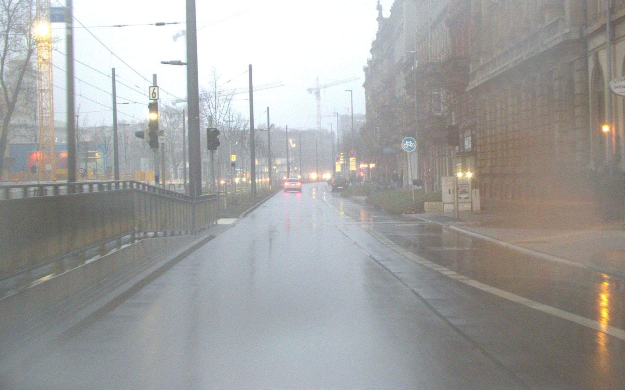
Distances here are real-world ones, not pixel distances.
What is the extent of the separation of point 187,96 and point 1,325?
2380 centimetres

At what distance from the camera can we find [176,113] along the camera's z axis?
108ft

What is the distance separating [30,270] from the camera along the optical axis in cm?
1053

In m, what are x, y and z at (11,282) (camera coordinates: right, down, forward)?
(-2.60, 0.80, 9.72)

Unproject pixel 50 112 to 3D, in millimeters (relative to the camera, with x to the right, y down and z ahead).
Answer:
(-3347, -1001, 14391)

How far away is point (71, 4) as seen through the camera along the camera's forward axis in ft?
46.9

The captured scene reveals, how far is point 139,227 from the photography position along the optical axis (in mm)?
17901

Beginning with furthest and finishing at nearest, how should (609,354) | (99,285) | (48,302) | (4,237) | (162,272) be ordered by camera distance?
1. (609,354)
2. (162,272)
3. (99,285)
4. (48,302)
5. (4,237)

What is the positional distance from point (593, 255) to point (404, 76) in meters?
27.4

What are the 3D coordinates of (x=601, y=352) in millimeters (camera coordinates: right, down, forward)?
(4885, 2689, 18716)

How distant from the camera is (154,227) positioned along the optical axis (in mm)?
19665

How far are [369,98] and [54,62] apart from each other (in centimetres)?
3237

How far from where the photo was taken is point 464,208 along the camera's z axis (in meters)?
45.3

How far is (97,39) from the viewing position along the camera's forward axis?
47.3 feet

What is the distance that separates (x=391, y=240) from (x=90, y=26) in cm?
3255

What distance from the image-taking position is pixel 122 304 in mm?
12337

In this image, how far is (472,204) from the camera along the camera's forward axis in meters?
45.1

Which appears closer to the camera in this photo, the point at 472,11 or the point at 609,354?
the point at 609,354

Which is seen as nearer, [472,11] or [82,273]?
[82,273]

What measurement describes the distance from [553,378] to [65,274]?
590 cm

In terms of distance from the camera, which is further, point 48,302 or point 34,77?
point 34,77

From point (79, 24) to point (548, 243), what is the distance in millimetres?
12037

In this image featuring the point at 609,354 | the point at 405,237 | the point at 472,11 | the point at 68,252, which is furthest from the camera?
the point at 472,11
